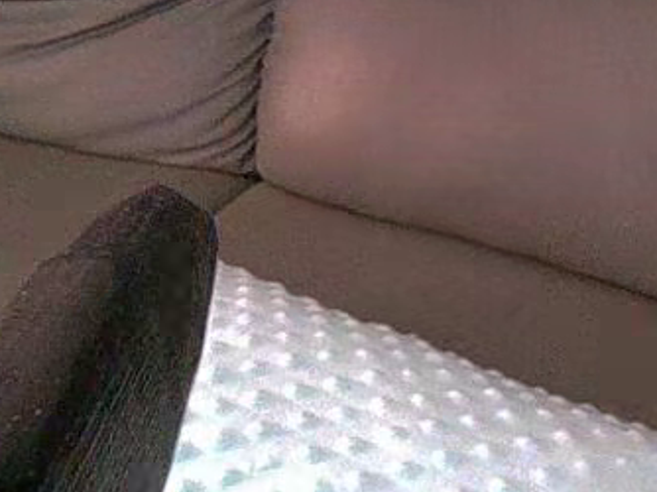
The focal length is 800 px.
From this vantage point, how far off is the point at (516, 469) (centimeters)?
34.9cm
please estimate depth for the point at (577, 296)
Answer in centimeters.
59.2cm
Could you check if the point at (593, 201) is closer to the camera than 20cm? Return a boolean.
false
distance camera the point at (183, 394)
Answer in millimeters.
94mm
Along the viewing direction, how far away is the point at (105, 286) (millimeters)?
76mm
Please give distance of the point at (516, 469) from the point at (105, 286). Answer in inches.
12.0in
